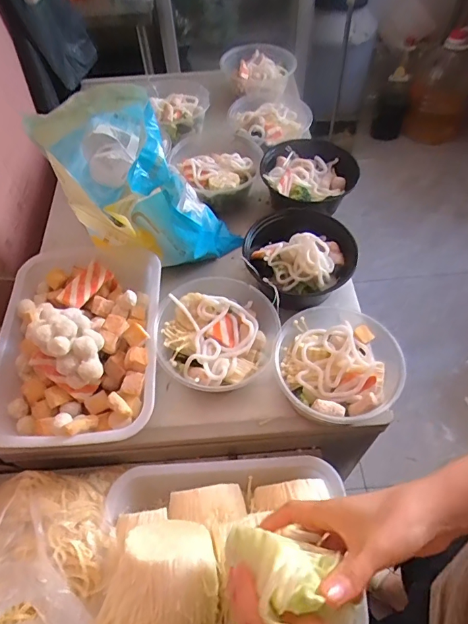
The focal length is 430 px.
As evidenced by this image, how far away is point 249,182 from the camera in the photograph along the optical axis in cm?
77.0

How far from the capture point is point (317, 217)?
689 mm

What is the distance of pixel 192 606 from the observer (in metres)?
0.415

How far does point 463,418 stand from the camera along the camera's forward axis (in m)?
1.544

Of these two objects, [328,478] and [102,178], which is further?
[102,178]

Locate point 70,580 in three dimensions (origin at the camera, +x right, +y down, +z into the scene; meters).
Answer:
(-0.178, 0.292, 0.471)

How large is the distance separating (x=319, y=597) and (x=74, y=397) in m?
0.370

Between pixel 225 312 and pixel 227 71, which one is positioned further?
pixel 227 71

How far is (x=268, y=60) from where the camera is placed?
1030 millimetres

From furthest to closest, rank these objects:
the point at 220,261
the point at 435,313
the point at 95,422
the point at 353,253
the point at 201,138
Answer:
the point at 435,313, the point at 201,138, the point at 220,261, the point at 353,253, the point at 95,422

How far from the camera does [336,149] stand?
30.89 inches

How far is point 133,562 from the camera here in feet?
1.401

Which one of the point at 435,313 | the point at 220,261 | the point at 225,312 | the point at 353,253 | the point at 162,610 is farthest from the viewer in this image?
the point at 435,313

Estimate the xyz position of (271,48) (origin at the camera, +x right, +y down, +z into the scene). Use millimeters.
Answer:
(90, -635, 1043)

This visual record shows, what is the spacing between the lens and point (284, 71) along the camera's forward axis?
1031mm

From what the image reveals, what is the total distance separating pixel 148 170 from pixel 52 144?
0.141 m

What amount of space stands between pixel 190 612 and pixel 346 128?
8.746 ft

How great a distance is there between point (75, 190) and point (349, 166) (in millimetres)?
482

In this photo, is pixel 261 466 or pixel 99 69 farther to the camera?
pixel 99 69

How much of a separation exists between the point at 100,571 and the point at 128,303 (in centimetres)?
32.8

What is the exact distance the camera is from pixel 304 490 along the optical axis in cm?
52.0

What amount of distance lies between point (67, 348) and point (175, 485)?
0.769 feet

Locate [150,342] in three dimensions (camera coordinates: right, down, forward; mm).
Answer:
(-107, 39, 557)
